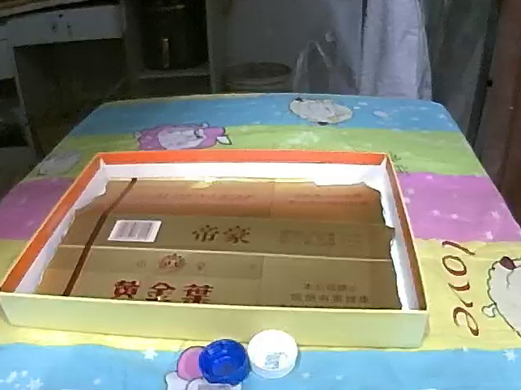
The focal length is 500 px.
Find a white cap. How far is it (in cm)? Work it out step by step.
Position in the image: (273, 352)
Endpoints: (248, 353), (297, 353)
Size in pixels = 297 - 248 = 49 px
Physical size ≈ 3.0 cm
Distance = focal length * physical size / size in pixels = 500 * 3.0 / 49 = 30.6 cm
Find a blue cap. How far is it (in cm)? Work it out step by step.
Position in the image: (224, 362)
Endpoints: (198, 361), (248, 361)
Size in pixels = 248 - 198 = 50 px
Physical size ≈ 3.0 cm
Distance = focal length * physical size / size in pixels = 500 * 3.0 / 50 = 30.0 cm
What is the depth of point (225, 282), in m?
0.37
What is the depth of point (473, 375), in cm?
29.2
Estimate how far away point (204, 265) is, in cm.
38.6
